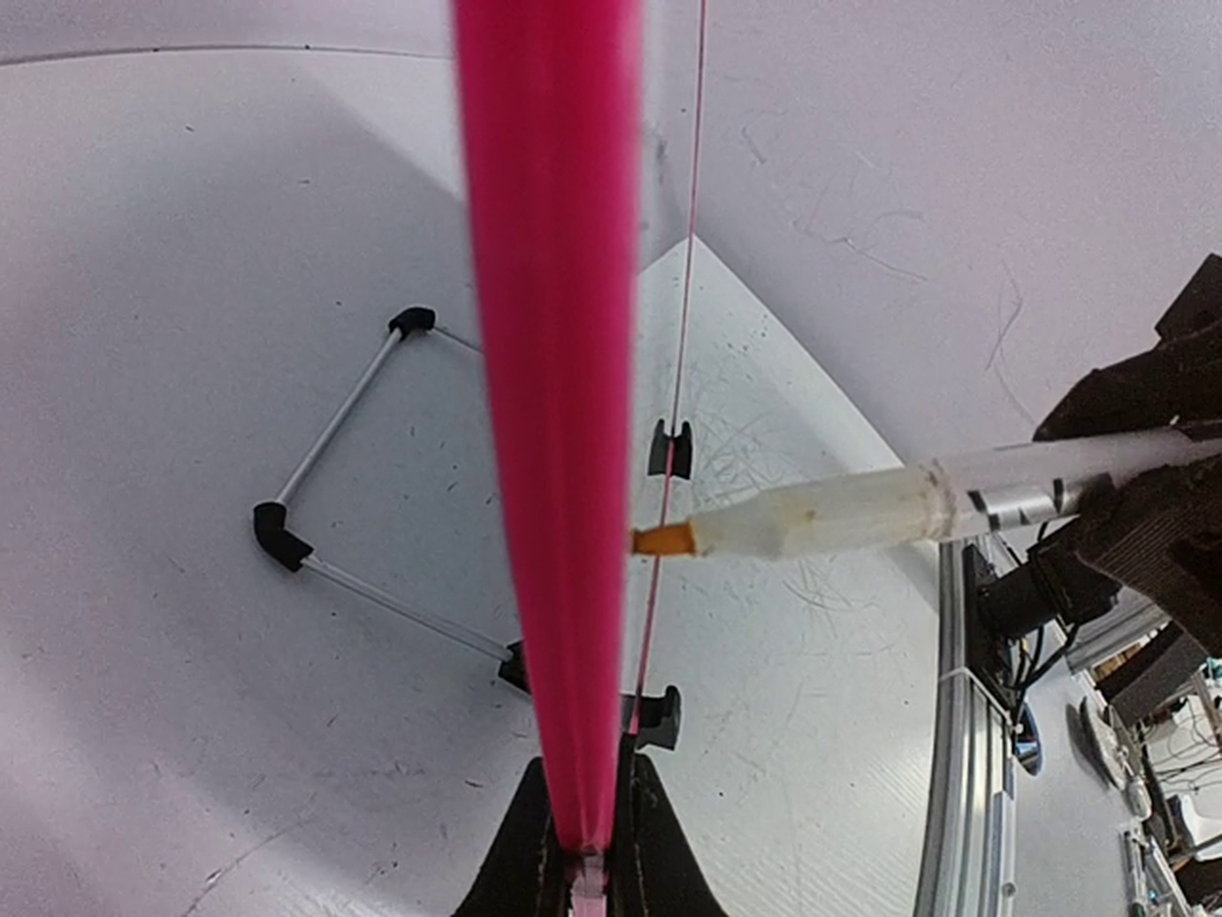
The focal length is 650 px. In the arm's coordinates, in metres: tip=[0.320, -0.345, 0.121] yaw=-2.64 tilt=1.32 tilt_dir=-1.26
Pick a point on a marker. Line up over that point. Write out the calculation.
Marker: at (969, 495)
Where the gripper would land: (366, 855)
Gap right in the picture ≈ 0.005 m
Gap up in the picture ≈ 0.012 m
Picture right, in the arm's axes = (cos(yaw), sin(yaw)) = (cos(-2.64), sin(-2.64)) = (-0.877, -0.481)
Picture up, in the arm's axes = (-sin(yaw), cos(yaw)) = (0.481, -0.877)
Move = gap right × picture right + gap up × picture up = 0.005 × (-0.877, -0.481) + 0.012 × (0.481, -0.877) = (0.001, -0.013) m
Target = tip + move = (0.320, -0.345) + (0.001, -0.013) = (0.321, -0.358) m
Length of the move = √(0.001² + (-0.013)²) = 0.013 m
Lined up already (within 0.02 m)? 0.013 < 0.02, so yes
